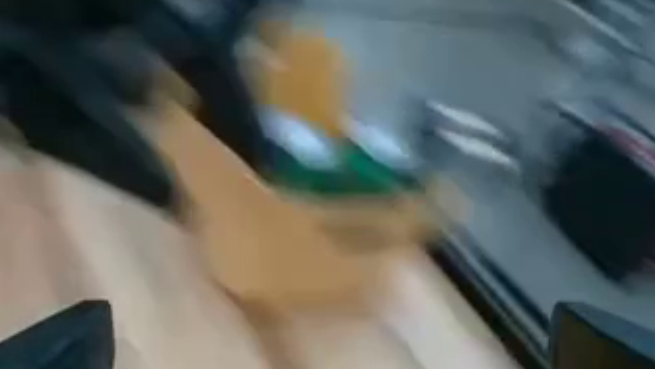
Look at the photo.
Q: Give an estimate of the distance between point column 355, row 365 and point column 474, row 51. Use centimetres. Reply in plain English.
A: The straight-line distance between point column 355, row 365 and point column 474, row 51 is 370.5 cm.
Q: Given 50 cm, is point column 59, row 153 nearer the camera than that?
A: Yes.
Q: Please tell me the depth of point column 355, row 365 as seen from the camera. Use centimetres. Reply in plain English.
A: From the viewpoint of this photo, point column 355, row 365 is 52.6 cm away.
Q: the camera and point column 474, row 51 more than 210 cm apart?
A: Yes.
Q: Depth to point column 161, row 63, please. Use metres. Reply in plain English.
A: Measured from the camera, point column 161, row 63 is 0.298 m away.
